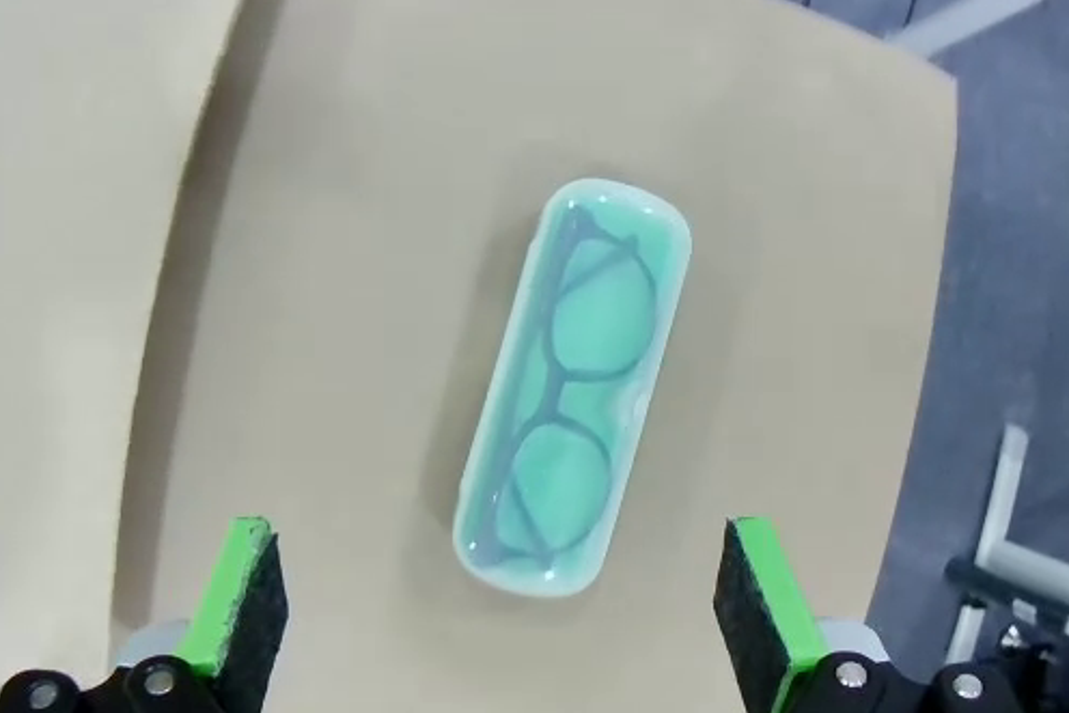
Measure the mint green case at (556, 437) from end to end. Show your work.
Actual size: about 16.3 cm
Edges: (512, 591), (630, 186)
Size in the image = sqrt((630 - 512)^2 + (591 - 186)^2) = 422 px
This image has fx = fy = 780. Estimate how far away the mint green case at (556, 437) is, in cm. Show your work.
Distance from the camera = focal length * actual size / size in the image = 780 * 16.3 / 422 = 30.1 cm
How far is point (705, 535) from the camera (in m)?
0.330
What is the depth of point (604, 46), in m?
0.324
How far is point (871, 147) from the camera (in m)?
0.347
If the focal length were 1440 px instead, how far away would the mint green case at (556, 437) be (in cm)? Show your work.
Distance from the camera = focal length * actual size / size in the image = 1440 * 16.3 / 422 = 55.6 cm
